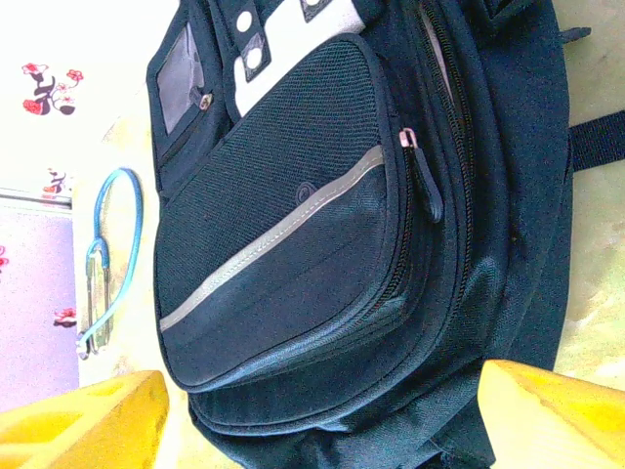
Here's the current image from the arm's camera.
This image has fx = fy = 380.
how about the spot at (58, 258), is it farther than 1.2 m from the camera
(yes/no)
no
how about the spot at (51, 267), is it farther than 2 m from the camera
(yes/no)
no
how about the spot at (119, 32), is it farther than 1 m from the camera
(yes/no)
no
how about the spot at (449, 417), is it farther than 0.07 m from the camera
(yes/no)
yes
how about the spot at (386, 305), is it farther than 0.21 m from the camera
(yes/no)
no
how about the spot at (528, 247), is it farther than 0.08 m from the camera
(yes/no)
yes
